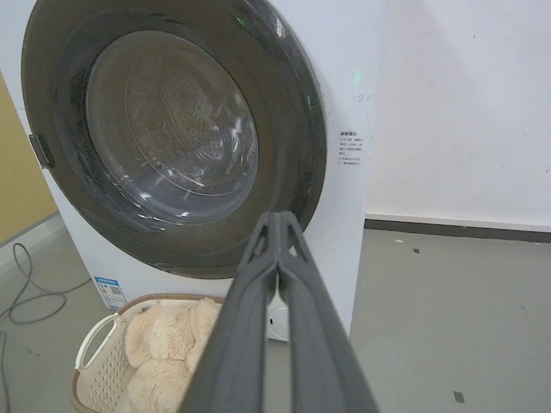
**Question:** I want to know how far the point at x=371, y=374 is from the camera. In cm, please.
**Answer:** approximately 57.4 centimetres

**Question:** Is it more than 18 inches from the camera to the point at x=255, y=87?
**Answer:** no

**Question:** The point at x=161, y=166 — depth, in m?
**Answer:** approximately 0.519 metres

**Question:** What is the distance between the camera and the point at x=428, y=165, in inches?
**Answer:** approximately 33.4 inches

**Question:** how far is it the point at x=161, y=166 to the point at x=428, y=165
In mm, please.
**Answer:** approximately 754 millimetres

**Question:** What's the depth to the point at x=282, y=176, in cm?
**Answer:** approximately 38.9 centimetres

